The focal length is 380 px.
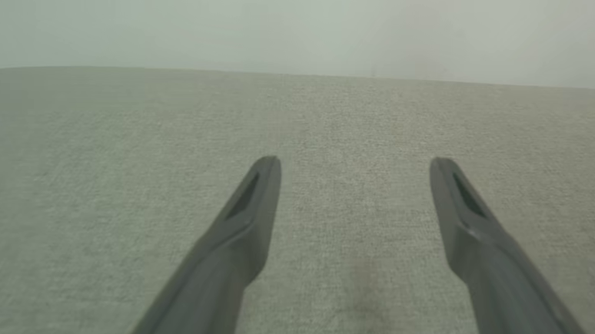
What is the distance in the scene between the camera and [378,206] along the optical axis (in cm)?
19.3

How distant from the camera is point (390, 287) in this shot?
0.16m

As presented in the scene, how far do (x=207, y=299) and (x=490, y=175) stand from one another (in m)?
0.20

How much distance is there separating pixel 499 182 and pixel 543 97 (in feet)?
0.58

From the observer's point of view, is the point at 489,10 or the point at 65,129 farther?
the point at 489,10

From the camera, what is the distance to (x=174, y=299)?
7.0 centimetres

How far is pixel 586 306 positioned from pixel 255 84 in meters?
0.27

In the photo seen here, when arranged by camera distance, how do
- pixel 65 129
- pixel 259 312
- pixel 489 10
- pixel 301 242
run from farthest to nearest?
pixel 489 10 → pixel 65 129 → pixel 301 242 → pixel 259 312

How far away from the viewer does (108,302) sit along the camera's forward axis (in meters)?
0.16

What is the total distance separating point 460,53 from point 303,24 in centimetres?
22.9

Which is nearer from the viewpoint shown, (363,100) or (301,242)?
(301,242)

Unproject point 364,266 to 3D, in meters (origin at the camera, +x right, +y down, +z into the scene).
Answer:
(0.030, 0.044, 0.166)

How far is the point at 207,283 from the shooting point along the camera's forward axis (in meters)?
0.07

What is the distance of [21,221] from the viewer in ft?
0.63

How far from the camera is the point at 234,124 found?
0.844ft

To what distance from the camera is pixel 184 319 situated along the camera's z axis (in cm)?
6.7

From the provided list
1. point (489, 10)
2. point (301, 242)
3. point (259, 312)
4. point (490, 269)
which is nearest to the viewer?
point (490, 269)

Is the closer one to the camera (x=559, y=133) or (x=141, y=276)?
(x=141, y=276)

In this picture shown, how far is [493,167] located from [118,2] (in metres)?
0.46

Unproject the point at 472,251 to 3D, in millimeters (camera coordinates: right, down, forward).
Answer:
(37, 18, 78)

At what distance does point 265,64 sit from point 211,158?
1.042 ft

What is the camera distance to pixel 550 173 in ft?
0.72

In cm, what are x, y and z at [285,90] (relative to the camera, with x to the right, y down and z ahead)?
(-0.9, -6.3, 30.6)
